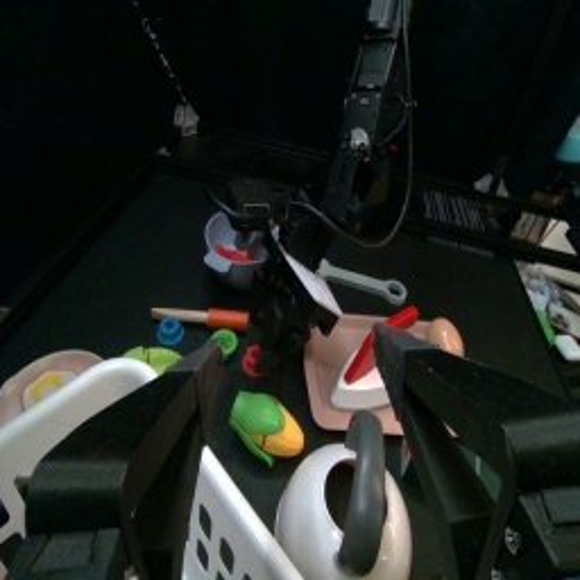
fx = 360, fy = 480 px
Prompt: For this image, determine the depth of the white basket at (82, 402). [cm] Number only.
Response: 27

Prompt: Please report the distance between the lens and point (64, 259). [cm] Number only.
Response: 57

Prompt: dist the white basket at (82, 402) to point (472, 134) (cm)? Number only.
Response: 89

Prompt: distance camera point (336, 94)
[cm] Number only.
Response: 86

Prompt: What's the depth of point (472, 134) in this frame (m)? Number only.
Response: 0.84

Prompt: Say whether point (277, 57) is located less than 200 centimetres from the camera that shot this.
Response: Yes.

